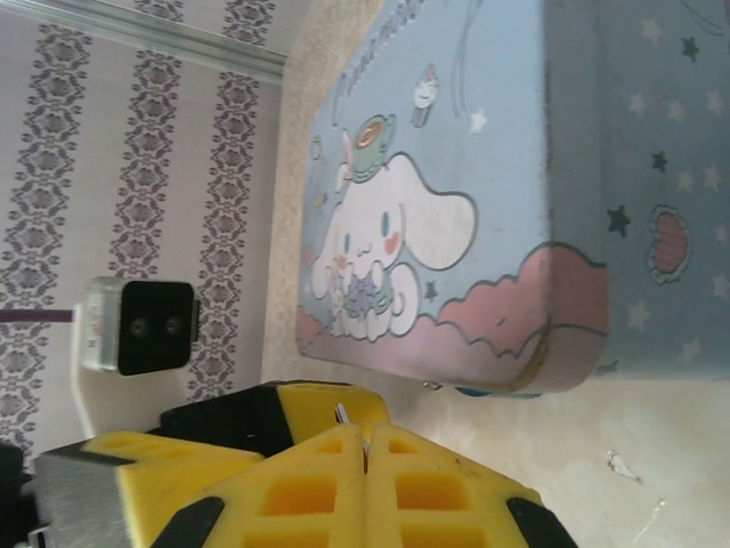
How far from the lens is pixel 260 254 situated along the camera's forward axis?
77.9 cm

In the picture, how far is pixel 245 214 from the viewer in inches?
30.66

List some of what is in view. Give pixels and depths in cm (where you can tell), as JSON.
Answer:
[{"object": "tin", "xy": [456, 171], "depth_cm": 10.6}, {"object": "key", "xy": [340, 414]}]

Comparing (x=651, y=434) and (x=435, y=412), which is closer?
(x=651, y=434)

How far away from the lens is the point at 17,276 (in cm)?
63.7

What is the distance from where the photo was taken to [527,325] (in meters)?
0.08

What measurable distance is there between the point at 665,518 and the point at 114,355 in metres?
0.20

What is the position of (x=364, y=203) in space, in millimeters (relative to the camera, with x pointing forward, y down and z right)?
(159, -27, 0)

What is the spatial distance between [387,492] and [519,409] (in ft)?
0.44

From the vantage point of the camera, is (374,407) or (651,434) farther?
(374,407)

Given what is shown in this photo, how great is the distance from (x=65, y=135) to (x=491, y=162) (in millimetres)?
788

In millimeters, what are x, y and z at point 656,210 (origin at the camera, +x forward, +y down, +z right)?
(94, -14, 62)

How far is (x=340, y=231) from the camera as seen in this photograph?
7.13 inches

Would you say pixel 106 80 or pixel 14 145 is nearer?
pixel 14 145

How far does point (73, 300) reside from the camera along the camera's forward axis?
66.1cm

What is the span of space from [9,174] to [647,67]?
808 mm

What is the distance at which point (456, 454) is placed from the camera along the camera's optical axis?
0.08 metres

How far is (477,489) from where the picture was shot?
6.6cm
